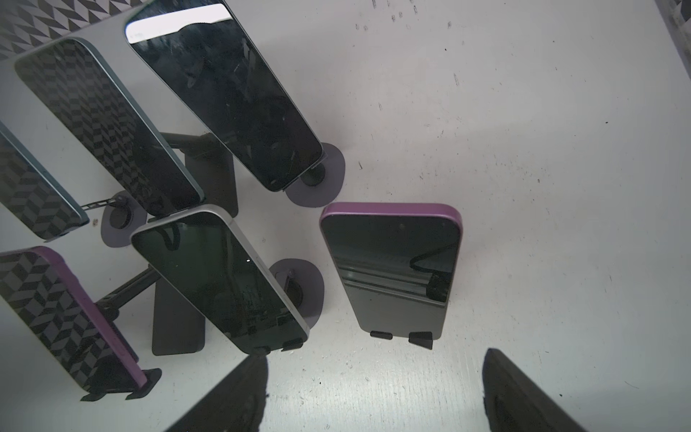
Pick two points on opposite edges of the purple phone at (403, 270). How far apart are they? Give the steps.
Real size ≈ 6.9 cm
Opposite edges: (331, 257), (453, 280)
Size in pixels = sqrt((453 - 331)^2 + (280 - 257)^2) = 124 px
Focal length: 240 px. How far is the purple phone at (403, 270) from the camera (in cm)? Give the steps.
Depth = focal length * real size / size in pixels = 240 * 6.9 / 124 = 13.4 cm
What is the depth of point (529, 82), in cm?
28.2
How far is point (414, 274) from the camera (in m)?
0.138
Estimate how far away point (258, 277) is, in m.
0.179
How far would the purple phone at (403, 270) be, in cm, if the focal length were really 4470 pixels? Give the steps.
Depth = focal length * real size / size in pixels = 4470 * 6.9 / 124 = 248.7 cm
